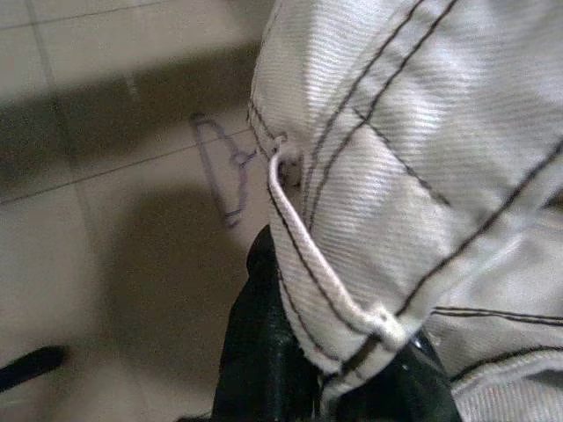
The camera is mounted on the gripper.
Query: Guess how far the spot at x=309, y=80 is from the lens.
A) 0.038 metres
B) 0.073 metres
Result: B
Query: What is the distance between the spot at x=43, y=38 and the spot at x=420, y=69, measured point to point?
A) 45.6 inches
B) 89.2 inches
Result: A
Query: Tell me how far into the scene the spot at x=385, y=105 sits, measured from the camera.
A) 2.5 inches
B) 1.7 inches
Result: A
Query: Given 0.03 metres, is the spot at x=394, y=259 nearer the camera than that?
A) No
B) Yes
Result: A
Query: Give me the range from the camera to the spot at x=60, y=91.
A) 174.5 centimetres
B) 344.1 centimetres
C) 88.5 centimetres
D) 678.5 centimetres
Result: C
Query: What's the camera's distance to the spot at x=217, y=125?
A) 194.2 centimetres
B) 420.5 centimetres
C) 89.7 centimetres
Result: C
